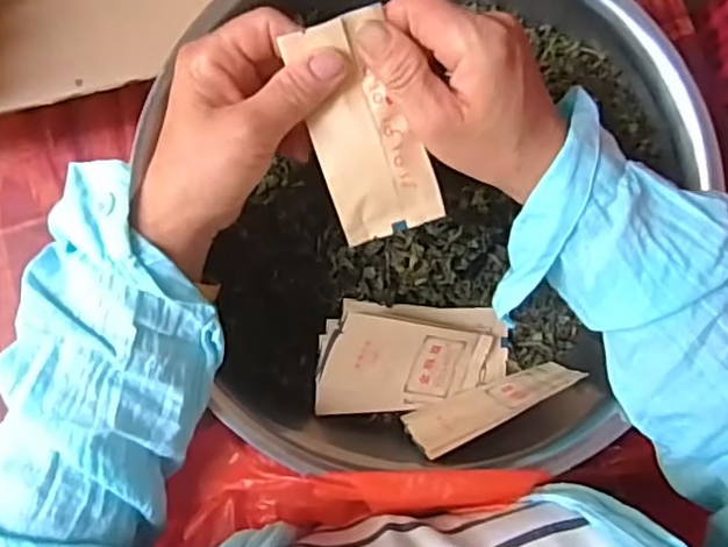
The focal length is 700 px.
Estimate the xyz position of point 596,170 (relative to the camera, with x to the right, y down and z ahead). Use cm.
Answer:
(11.4, -5.0, 34.4)

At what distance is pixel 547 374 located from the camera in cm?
45.4

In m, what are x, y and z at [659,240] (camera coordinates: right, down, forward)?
(0.145, -0.016, 0.345)

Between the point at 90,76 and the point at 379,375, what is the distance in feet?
0.989

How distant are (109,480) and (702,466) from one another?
300mm

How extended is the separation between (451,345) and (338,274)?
0.085 m

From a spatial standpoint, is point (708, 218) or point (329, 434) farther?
point (329, 434)

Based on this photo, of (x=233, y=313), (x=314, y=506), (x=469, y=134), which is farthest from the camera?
(x=233, y=313)

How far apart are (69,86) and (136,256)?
0.241 meters

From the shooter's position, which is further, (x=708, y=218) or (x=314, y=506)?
(x=314, y=506)

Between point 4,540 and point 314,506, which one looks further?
point 314,506

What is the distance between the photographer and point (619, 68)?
44.1 centimetres

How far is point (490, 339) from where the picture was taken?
1.515 ft

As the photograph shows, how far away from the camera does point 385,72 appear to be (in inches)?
12.87

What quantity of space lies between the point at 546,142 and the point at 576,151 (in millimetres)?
15

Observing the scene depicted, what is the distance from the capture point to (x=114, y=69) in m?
0.510

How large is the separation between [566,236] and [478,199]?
0.280ft

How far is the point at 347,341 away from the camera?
417mm

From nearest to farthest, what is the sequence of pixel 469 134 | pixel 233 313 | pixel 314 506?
1. pixel 469 134
2. pixel 314 506
3. pixel 233 313

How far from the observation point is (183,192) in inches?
12.86

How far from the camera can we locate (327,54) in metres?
0.326

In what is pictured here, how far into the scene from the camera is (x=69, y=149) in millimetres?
501

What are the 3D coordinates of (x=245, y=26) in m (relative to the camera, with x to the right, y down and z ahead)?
(-0.054, -0.114, 0.324)
